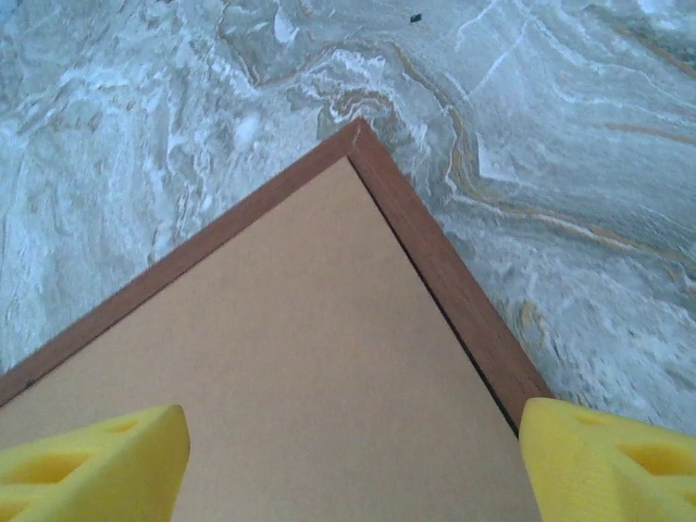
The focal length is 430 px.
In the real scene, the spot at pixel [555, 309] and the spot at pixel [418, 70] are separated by 13 centimetres, point to point.
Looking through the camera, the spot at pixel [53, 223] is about 28 centimetres away.
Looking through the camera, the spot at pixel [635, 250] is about 15 centimetres away.
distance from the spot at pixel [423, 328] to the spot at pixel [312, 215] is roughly 7 centimetres
